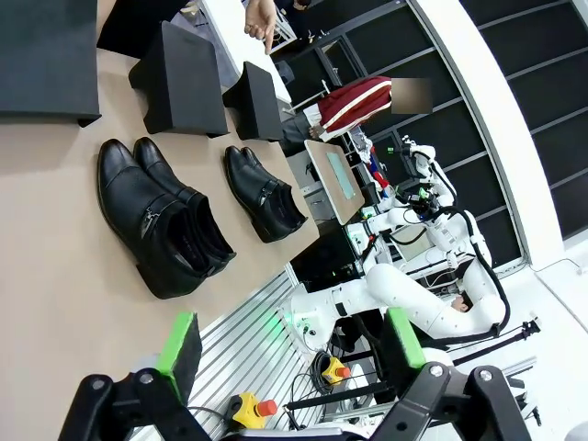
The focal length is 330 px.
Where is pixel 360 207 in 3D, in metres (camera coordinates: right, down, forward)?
(0.548, -0.150, 2.684)

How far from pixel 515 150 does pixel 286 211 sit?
13.541ft

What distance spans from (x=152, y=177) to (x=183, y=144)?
20.5cm

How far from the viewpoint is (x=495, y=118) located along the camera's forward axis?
3.617 metres

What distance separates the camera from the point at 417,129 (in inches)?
166.00

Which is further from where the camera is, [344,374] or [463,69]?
[463,69]

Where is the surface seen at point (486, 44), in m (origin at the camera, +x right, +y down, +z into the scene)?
(2.512, -2.357, 3.371)

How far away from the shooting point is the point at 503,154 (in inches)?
145.46

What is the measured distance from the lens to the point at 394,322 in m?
0.130

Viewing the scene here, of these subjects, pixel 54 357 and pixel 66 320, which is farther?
pixel 66 320

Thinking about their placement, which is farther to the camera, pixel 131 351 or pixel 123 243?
pixel 123 243

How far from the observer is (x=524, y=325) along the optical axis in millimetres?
586

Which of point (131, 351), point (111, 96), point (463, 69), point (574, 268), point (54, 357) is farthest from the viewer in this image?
point (463, 69)

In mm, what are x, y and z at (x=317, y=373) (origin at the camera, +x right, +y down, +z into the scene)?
(82, 506, 1064)

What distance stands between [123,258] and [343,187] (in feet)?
6.870

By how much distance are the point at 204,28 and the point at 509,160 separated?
4053 millimetres

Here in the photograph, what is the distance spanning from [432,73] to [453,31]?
68.4cm

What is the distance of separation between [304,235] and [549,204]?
4229 millimetres

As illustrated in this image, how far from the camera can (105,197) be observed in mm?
438

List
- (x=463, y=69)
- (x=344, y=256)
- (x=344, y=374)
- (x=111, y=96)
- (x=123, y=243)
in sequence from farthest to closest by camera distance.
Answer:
1. (x=463, y=69)
2. (x=344, y=256)
3. (x=344, y=374)
4. (x=111, y=96)
5. (x=123, y=243)

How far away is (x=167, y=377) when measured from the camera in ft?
0.327

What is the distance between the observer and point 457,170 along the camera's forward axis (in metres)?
4.178

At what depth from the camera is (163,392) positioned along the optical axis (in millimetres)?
91
